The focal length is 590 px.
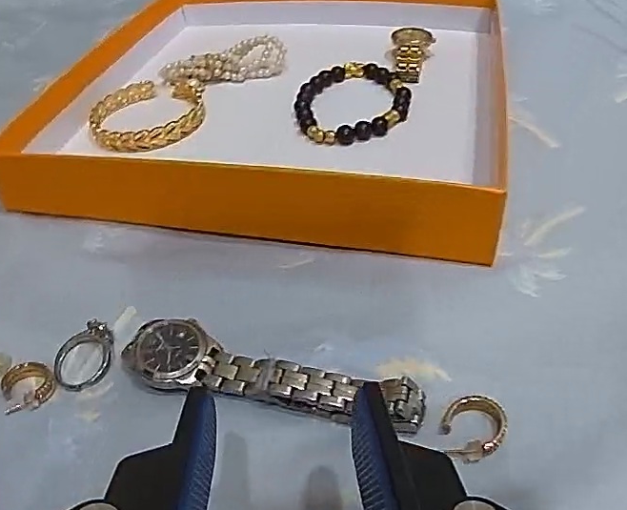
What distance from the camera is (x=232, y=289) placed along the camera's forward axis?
0.640 feet

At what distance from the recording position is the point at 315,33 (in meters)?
0.344

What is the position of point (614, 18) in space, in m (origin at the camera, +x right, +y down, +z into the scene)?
(0.206, -0.160, 0.342)

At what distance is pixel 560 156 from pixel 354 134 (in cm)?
9.1

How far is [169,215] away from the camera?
0.701 feet

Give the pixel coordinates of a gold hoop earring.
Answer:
[477,426]

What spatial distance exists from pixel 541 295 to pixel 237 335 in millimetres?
98

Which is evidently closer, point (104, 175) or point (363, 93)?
point (104, 175)

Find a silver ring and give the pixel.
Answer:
[82, 359]

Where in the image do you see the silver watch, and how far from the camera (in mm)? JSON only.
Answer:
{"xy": [256, 371], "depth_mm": 166}

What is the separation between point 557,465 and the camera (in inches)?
5.48

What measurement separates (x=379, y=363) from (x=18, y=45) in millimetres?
398

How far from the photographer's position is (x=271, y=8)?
35.7cm

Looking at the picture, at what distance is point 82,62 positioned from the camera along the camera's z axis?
282 mm

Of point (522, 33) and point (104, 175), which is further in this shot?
point (522, 33)

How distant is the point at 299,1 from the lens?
0.348 m

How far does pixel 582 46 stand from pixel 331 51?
0.153 metres

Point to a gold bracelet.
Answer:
(149, 121)

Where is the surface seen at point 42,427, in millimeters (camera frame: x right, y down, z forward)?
(-81, 52, 160)

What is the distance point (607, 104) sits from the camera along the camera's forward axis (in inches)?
10.49

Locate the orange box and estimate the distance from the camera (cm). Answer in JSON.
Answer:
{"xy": [261, 197], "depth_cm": 19.7}

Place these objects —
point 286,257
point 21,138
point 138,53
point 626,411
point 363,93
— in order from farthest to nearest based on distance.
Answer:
point 138,53
point 363,93
point 21,138
point 286,257
point 626,411

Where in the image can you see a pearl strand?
[223,61]
